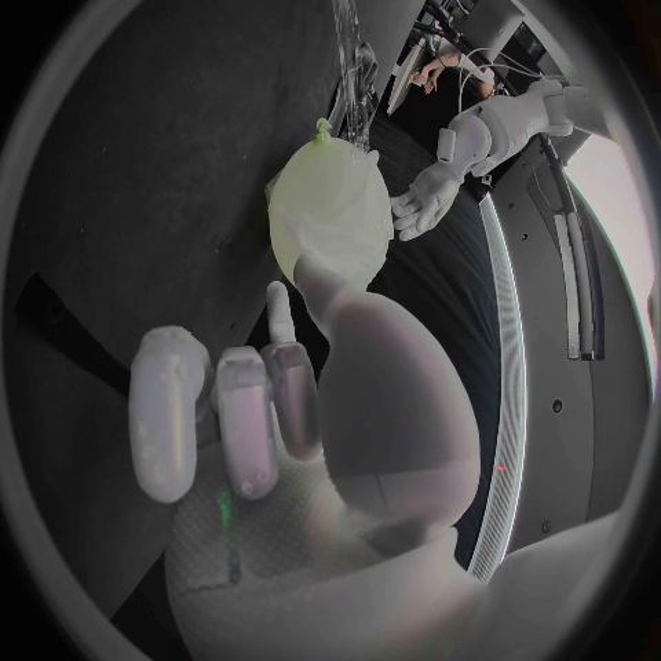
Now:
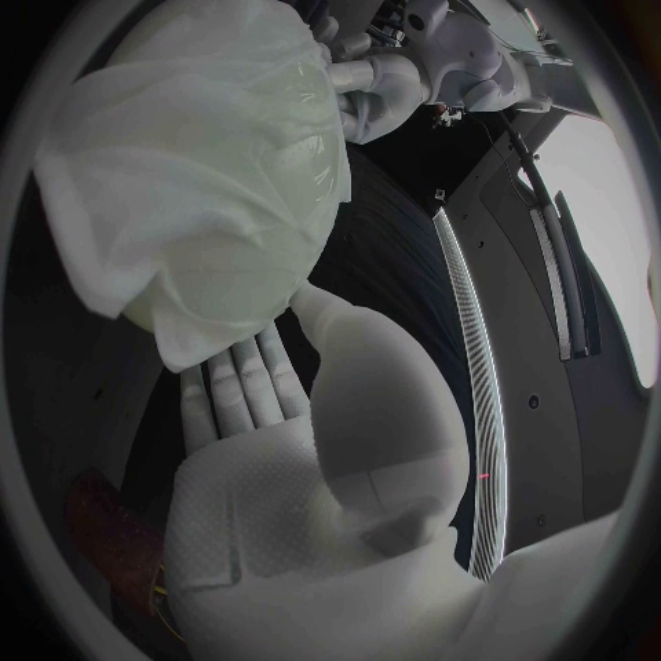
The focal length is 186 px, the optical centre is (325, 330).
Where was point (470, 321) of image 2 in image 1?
[507, 312]
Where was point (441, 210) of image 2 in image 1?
[487, 195]
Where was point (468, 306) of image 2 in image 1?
[507, 297]
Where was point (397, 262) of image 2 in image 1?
[438, 247]
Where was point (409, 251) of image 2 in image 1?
[451, 237]
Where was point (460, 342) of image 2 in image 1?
[495, 333]
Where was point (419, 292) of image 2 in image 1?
[458, 278]
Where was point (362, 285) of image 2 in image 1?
[404, 267]
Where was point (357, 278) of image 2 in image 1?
[399, 261]
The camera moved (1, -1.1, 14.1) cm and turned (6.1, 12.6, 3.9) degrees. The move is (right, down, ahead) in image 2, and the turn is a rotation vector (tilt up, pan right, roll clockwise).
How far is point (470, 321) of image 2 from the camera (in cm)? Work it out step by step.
In image 1: (507, 312)
Lens distortion: too large to triangulate
Depth by eye: about 139.0 cm
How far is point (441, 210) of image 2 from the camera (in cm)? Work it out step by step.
In image 1: (487, 195)
Lens distortion: too large to triangulate
Depth by eye: about 223.8 cm
